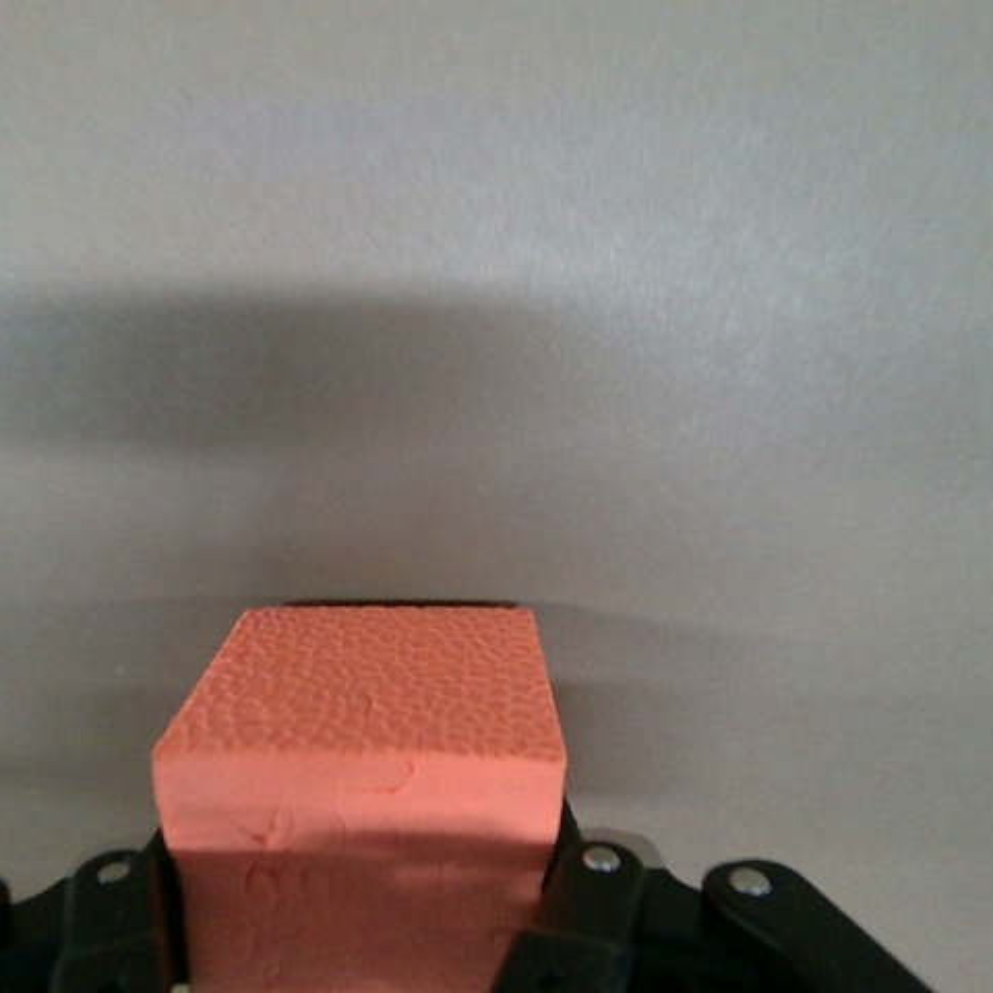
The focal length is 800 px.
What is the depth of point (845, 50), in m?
0.143
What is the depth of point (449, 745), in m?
0.115
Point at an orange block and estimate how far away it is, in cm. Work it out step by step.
Position in the image: (360, 764)
Opposite edges: (158, 799), (559, 799)
Size in the image = 559 - 158 = 401 px
Physical size ≈ 5.8 cm
Distance = focal length * physical size / size in the image = 800 * 5.8 / 401 = 11.6 cm
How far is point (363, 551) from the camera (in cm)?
16.8
